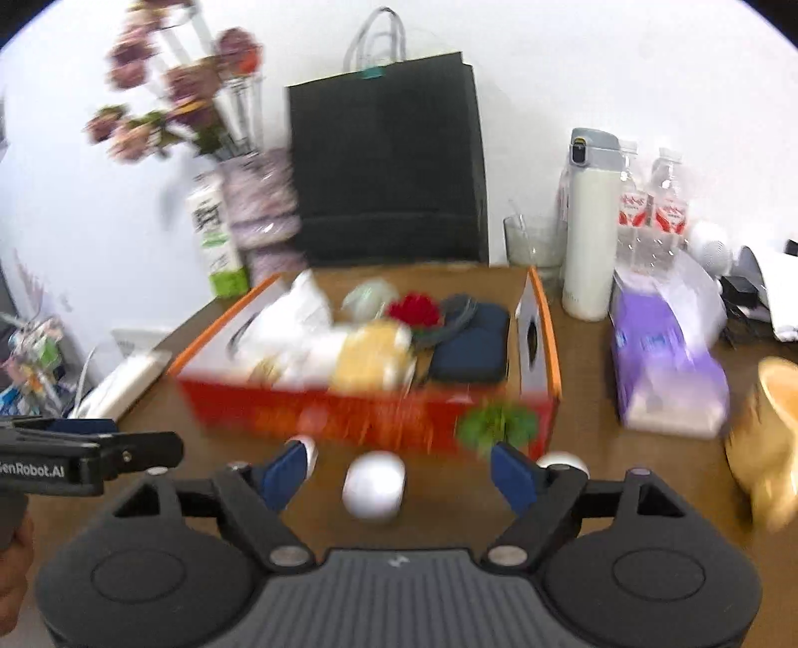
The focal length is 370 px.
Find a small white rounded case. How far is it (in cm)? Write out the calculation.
Position in the image: (374, 486)
Edge pixels: (344, 479), (405, 491)
Apparent span = √((405 − 344)² + (491 − 479)²) = 62 px
Real span ≈ 4.3 cm
Depth = focal length × real span ÷ apparent span = 370 × 4.3 ÷ 62 = 25.7 cm
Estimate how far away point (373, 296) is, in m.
0.410
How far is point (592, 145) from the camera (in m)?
0.305
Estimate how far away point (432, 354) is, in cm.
37.8
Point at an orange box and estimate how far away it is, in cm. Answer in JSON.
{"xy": [379, 419], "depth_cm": 26.1}
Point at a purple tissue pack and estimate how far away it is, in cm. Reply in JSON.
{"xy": [664, 369], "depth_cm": 23.4}
